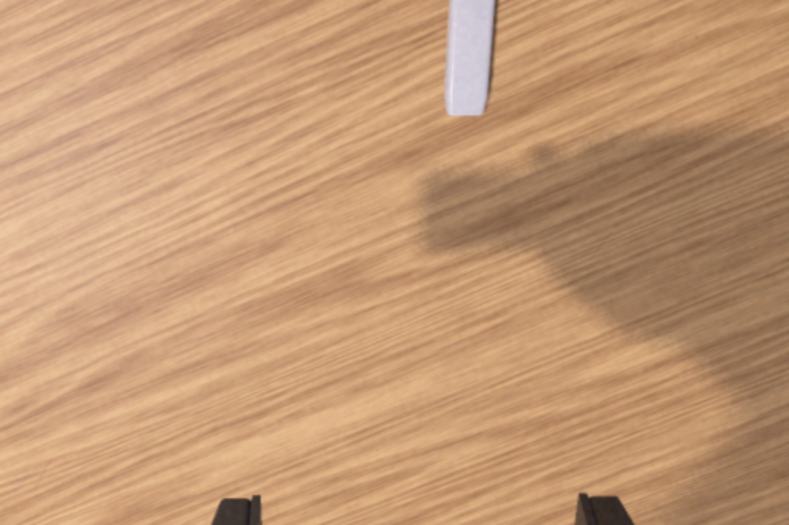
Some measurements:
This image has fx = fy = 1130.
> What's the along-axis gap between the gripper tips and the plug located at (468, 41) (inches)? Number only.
8.5
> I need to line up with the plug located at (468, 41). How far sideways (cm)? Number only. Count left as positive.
-3.0
